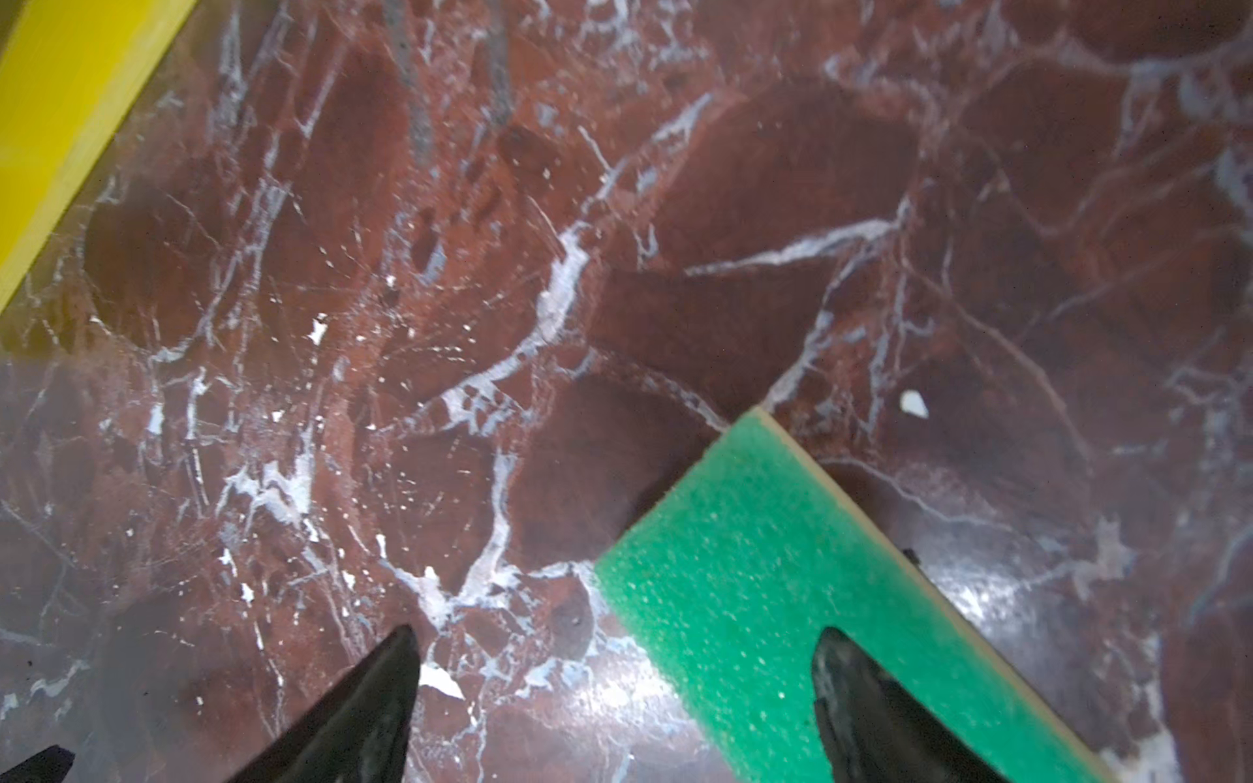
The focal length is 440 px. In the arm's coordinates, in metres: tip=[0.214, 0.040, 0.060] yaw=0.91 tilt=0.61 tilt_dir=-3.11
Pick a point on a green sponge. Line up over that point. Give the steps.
Green sponge: at (754, 561)
Spot straight below the gripper: (664, 581)
Error right in the picture ~ 0.025 m
Error up in the picture ~ 0.010 m
Picture right, in the arm's axes = (cos(yaw), sin(yaw)) = (cos(0.91), sin(0.91)) = (0.614, 0.790)
Picture up, in the arm's axes = (-sin(yaw), cos(yaw)) = (-0.790, 0.614)
Move = error right * picture right + error up * picture up = 0.025 * (0.614, 0.790) + 0.010 * (-0.790, 0.614) = (0.007, 0.026) m
New position = tip + move = (0.214, 0.040) + (0.007, 0.026) = (0.221, 0.066) m
Length of the move = sqrt(0.007**2 + 0.026**2) = 0.027 m
Lined up before the move (within 0.02 m)? 0.027 >= 0.02, so no
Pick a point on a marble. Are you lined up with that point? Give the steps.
Marble: at (446, 251)
Spot straight below the gripper: (664, 581)
Error right in the picture ~ -0.099 m
Error up in the picture ~ 0.104 m
Picture right, in the arm's axes = (cos(yaw), sin(yaw)) = (cos(0.91), sin(0.91)) = (0.614, 0.790)
Picture up, in the arm's axes = (-sin(yaw), cos(yaw)) = (-0.790, 0.614)
Move = error right * picture right + error up * picture up = -0.099 * (0.614, 0.790) + 0.104 * (-0.790, 0.614) = (-0.143, -0.014) m
New position = tip + move = (0.214, 0.040) + (-0.143, -0.014) = (0.071, 0.026) m
Length of the move = sqrt((-0.143)**2 + (-0.014)**2) = 0.144 m
Lined up (within 0.02 m)? 0.144 >= 0.02, so no
